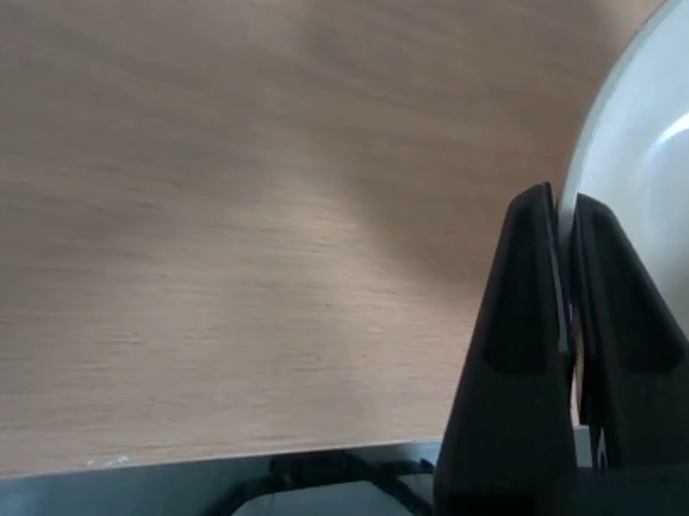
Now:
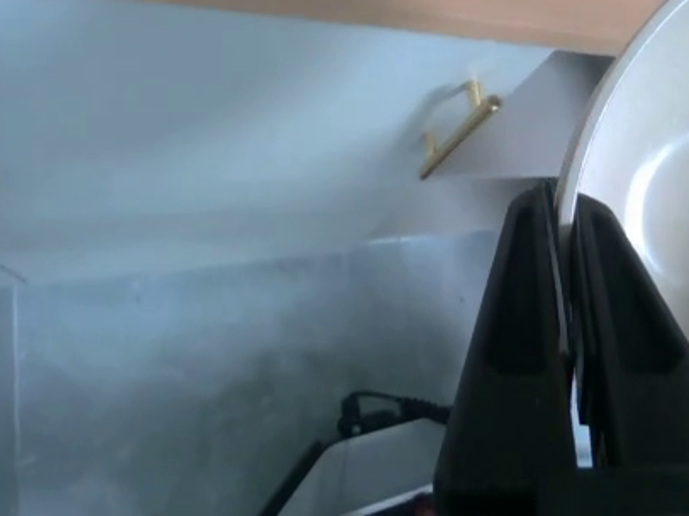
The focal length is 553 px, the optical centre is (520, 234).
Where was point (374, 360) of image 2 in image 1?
hidden
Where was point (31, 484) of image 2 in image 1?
out of view
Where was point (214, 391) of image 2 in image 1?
hidden
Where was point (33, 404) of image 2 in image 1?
out of view
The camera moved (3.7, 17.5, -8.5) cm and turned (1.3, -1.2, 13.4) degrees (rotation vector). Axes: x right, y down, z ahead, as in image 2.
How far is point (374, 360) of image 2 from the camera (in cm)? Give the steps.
Match in image 1: hidden, so can't triangulate
Estimated depth ≈ 95.4 cm
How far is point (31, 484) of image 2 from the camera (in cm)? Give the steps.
Match in image 1: out of view, so can't triangulate
Estimated depth ≈ 71.2 cm
